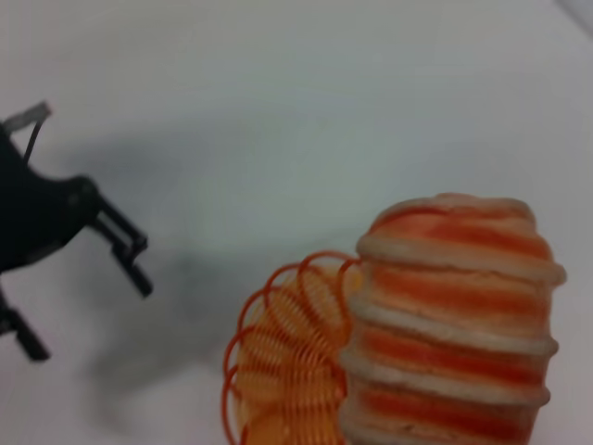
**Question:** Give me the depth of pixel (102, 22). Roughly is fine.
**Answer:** 57 cm.

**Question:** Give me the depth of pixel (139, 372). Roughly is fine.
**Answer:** 35 cm.

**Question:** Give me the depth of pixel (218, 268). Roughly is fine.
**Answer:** 39 cm.

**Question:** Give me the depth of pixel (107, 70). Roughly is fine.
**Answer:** 53 cm.

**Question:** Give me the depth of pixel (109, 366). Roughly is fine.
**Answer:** 36 cm.

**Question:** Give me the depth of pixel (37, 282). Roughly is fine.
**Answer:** 40 cm.

